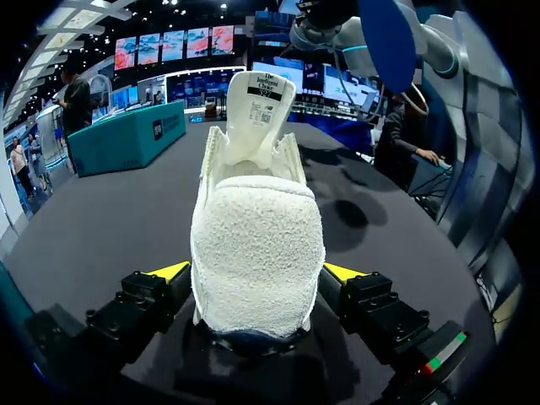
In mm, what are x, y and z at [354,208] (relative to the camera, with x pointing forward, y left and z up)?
(260, -145, -11)

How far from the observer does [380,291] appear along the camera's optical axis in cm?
6.0

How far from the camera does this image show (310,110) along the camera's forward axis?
2.318m

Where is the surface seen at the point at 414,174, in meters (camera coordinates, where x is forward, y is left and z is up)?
(0.885, -1.025, 0.189)

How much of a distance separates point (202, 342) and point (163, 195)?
0.238 m

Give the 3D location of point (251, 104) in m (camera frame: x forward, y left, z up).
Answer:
(0.162, 0.013, 0.100)

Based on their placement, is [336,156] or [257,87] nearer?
[257,87]

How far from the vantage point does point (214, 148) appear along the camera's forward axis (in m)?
0.127

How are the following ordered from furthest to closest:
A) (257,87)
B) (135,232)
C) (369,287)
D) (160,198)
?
1. (160,198)
2. (135,232)
3. (257,87)
4. (369,287)

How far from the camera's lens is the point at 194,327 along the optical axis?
11.2cm

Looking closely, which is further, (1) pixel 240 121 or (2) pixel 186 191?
(2) pixel 186 191

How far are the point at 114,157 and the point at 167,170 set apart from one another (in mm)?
174

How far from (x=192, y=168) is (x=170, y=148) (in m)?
0.200

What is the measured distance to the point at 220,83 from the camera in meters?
4.290

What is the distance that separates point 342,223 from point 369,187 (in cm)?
15.4

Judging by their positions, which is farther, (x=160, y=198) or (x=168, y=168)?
(x=168, y=168)

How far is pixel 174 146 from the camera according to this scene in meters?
0.496

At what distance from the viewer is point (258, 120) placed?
175mm

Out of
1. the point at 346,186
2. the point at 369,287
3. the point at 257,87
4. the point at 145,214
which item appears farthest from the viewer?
the point at 346,186

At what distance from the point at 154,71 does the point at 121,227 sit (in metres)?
6.225

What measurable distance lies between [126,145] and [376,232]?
52.7 centimetres

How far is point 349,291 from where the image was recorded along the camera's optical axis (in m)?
0.066

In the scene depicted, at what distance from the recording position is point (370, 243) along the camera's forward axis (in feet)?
0.647
